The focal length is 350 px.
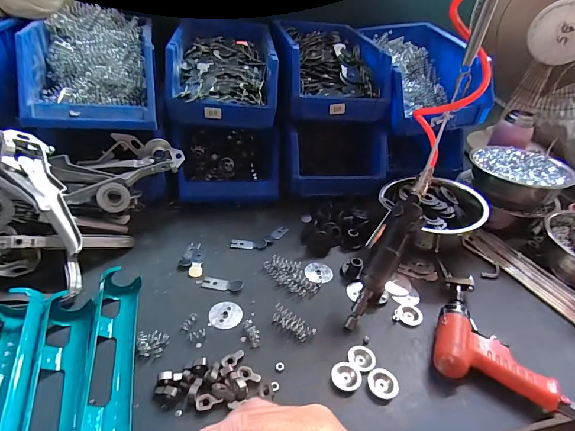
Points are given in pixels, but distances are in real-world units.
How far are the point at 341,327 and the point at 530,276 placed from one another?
0.379 m

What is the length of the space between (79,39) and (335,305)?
63.9 centimetres

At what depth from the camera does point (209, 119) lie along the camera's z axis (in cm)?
63.9

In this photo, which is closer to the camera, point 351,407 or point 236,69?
point 351,407

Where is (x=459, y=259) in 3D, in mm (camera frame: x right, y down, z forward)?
(317, 81, 639)

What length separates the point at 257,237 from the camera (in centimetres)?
63.5

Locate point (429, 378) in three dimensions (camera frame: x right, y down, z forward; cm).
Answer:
(18.3, 21.0, 44.8)

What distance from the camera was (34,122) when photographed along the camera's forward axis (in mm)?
532

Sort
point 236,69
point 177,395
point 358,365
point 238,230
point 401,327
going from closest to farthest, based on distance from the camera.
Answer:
1. point 177,395
2. point 358,365
3. point 401,327
4. point 238,230
5. point 236,69

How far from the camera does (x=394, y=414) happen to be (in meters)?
0.408

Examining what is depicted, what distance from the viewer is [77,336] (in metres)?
0.445

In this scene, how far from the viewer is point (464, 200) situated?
0.667m

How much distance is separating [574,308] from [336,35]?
2.485 feet

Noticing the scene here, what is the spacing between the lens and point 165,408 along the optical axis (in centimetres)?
39.1

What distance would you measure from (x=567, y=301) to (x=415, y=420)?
36.1cm

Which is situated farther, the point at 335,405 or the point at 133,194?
the point at 133,194

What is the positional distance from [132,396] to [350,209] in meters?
0.470

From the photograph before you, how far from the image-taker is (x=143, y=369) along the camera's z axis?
41.9 cm

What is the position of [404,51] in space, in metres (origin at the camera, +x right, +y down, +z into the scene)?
(0.288, -0.402, 0.852)

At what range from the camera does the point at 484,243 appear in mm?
680

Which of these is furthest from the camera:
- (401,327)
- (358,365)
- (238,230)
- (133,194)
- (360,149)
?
(360,149)

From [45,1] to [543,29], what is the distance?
1018mm

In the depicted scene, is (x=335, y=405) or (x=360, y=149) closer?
(x=335, y=405)
